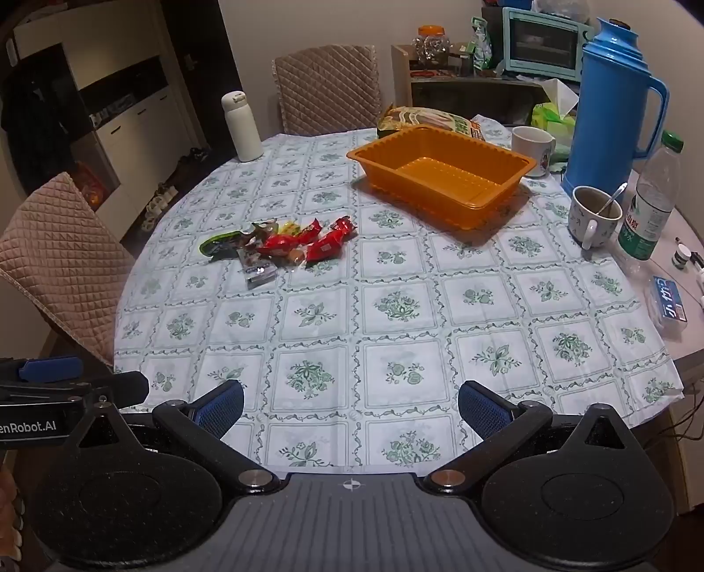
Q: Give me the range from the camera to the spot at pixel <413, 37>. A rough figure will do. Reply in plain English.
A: The spot at pixel <413, 37> sits 112 centimetres from the camera.
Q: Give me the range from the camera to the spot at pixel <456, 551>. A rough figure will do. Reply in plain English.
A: The spot at pixel <456, 551> sits 4 centimetres from the camera.
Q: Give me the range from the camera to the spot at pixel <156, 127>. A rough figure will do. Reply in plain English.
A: The spot at pixel <156, 127> sits 223 centimetres from the camera.
